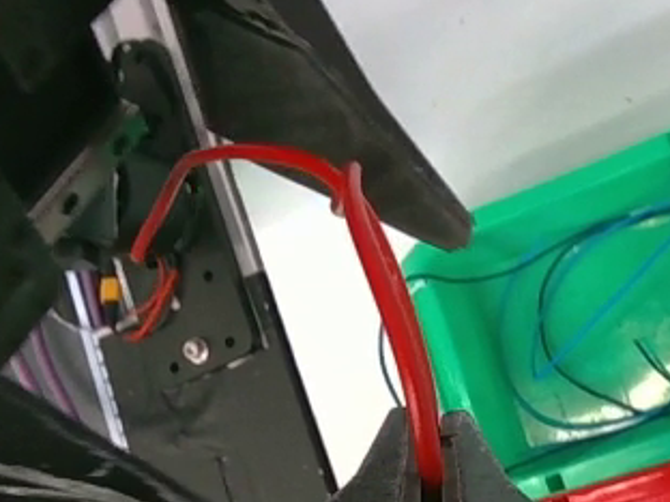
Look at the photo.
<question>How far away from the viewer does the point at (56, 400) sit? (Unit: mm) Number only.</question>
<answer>533</answer>
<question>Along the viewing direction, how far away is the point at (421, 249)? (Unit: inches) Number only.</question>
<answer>14.8</answer>
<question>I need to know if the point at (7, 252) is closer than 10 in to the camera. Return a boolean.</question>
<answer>true</answer>
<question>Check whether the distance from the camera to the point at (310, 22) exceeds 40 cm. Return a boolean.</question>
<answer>false</answer>
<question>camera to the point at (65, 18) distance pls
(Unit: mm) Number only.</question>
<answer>174</answer>
